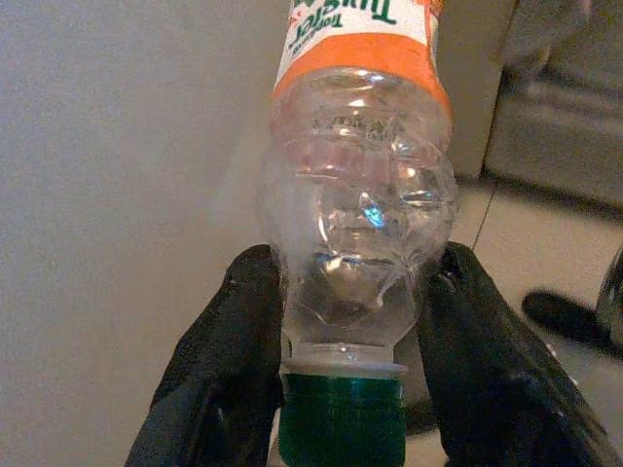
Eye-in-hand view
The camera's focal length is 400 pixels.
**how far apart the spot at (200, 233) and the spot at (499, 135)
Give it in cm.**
53.7

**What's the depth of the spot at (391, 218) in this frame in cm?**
8.4

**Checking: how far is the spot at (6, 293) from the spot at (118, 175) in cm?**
7.4

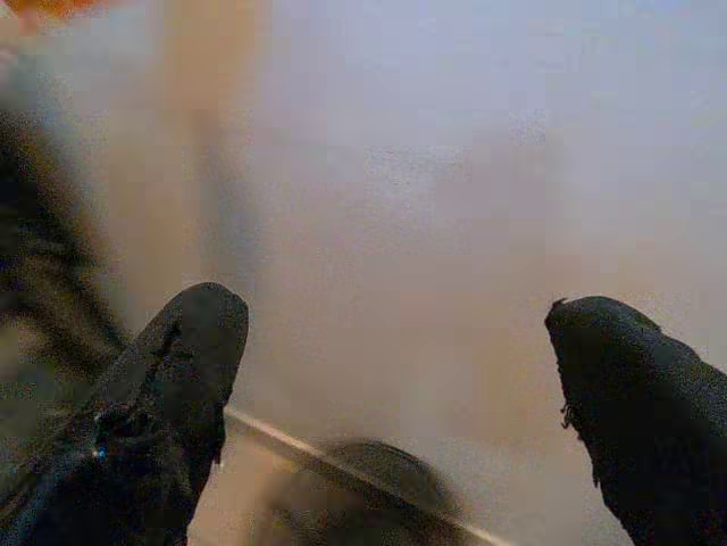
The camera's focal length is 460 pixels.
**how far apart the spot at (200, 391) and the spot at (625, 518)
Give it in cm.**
7.2

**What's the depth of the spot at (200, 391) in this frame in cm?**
7.2

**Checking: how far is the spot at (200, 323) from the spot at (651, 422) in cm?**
7.6

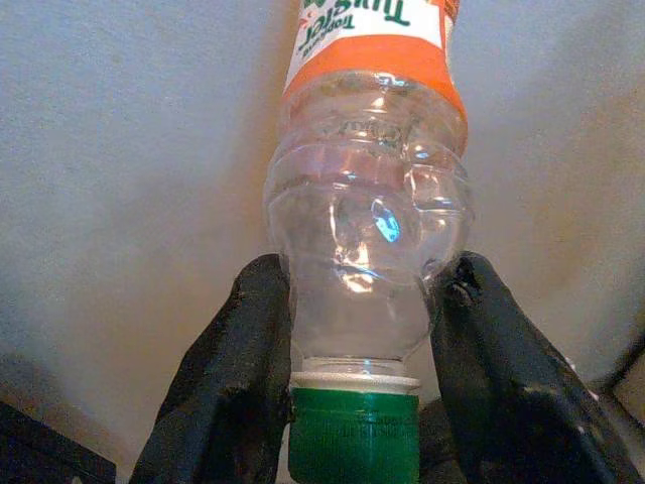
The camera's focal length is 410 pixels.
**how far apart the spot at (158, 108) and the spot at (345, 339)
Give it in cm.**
15.8

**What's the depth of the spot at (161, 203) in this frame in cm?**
22.5

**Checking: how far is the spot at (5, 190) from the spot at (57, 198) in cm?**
2.1

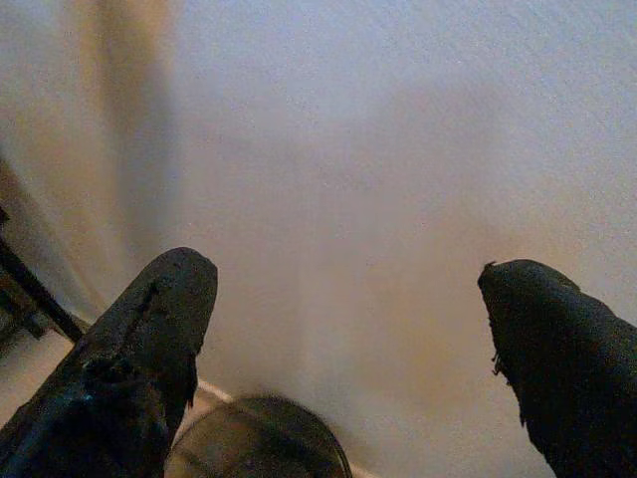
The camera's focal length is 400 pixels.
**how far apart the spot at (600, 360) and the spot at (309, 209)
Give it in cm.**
19.3

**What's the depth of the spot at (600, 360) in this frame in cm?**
6.5

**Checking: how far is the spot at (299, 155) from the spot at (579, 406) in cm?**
18.1

